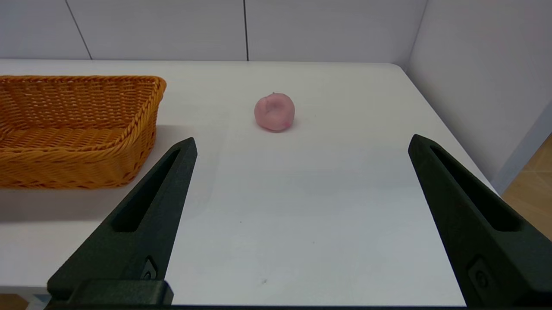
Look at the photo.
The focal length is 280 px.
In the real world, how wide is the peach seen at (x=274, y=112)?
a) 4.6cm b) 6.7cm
b) 6.7cm
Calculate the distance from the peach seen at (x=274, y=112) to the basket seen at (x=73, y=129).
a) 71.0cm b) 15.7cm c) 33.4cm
c) 33.4cm
